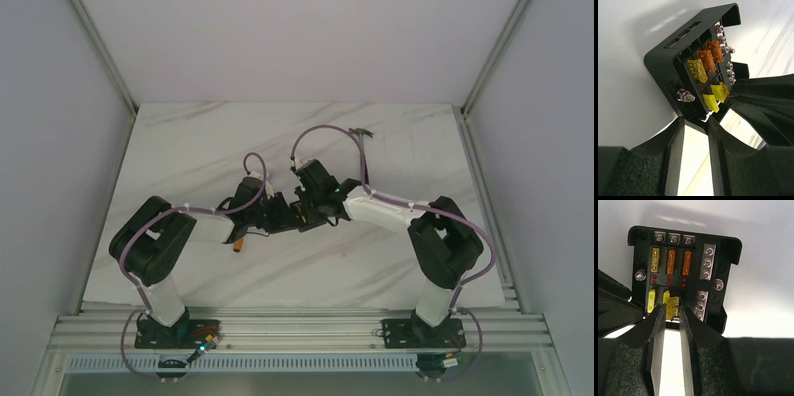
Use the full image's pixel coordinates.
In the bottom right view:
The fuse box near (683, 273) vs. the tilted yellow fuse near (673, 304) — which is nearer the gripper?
the tilted yellow fuse
